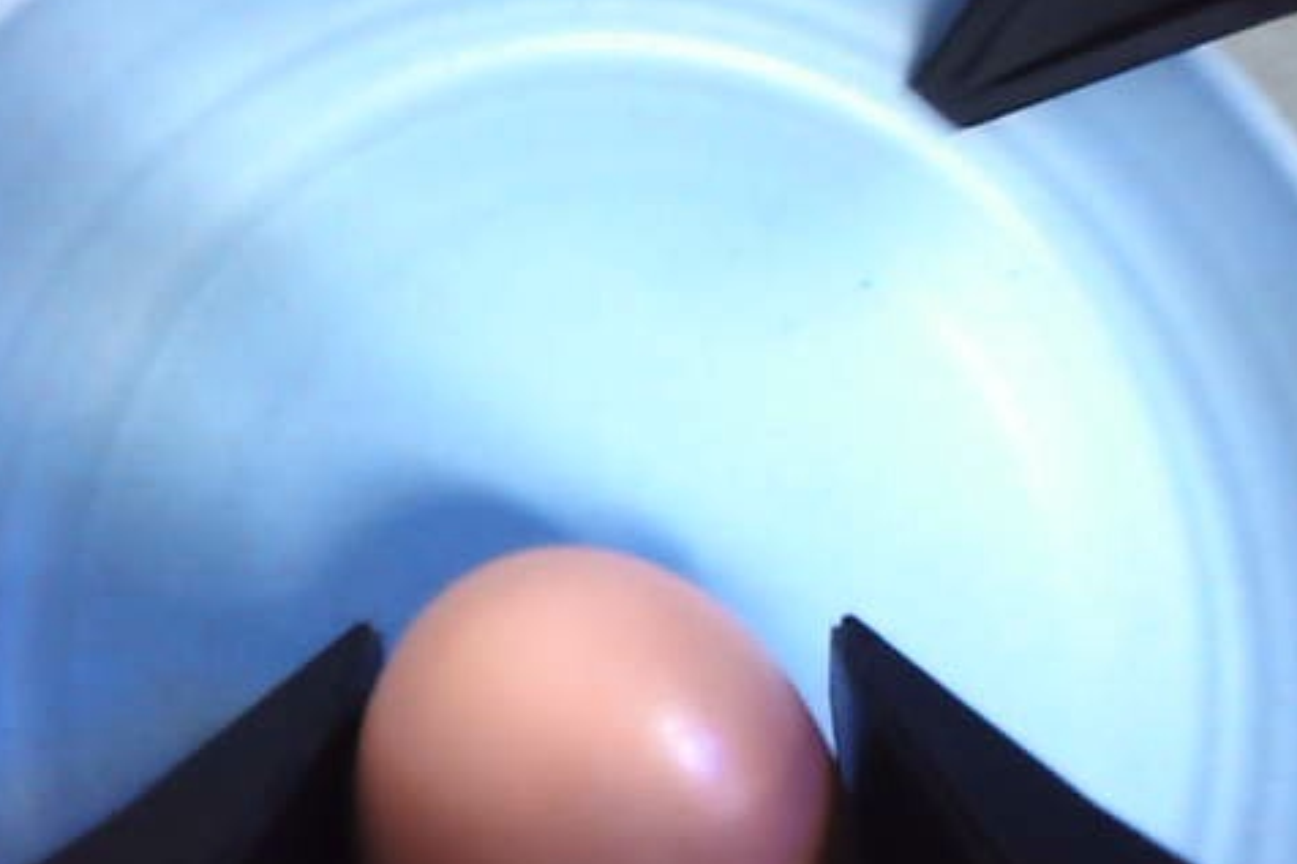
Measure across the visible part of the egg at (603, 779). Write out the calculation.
True size ≈ 4.0 cm
Endpoints: (358, 779), (835, 779)
Apparent size = 835 − 358 = 477 px
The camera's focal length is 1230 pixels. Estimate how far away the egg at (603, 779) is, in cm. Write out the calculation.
Depth = focal length × true size / apparent size = 1230 × 4.0 / 477 = 10.3 cm
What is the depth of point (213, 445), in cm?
15.4
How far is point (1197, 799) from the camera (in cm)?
16.5
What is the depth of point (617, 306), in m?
0.169
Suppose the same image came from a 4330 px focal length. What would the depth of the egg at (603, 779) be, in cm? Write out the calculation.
Depth = focal length × true size / apparent size = 4330 × 4.0 / 477 = 36.3 cm
